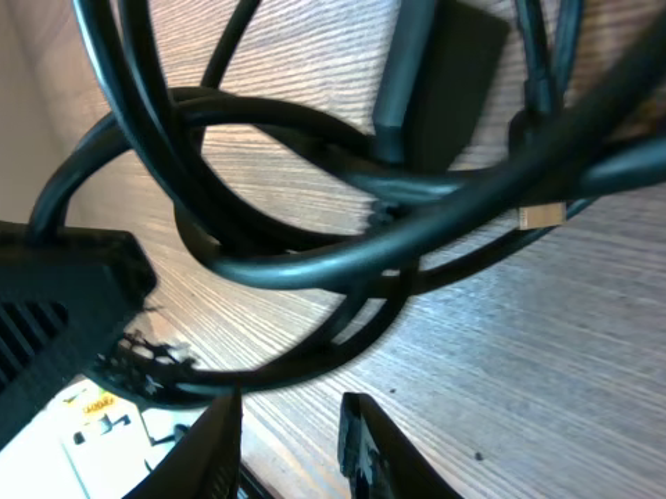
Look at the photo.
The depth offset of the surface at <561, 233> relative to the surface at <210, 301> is -243 mm.
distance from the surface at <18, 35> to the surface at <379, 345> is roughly 672 mm
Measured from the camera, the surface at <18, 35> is 578 mm away.
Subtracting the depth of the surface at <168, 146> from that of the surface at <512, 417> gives 98 mm.
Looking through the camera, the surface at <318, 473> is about 334 mm away.
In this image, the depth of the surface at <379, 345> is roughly 220 mm.
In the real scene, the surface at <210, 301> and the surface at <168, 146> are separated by 318 mm, point to point.
